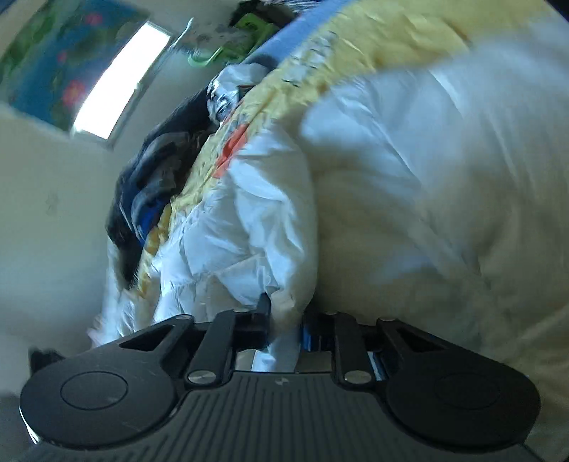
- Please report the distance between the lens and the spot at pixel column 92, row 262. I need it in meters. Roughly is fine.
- 1.6 m
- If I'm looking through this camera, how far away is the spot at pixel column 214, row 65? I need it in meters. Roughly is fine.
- 1.8 m
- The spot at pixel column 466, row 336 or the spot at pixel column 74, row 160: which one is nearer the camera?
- the spot at pixel column 466, row 336
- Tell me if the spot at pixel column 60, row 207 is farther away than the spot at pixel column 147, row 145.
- yes
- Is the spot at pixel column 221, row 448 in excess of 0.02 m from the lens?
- yes
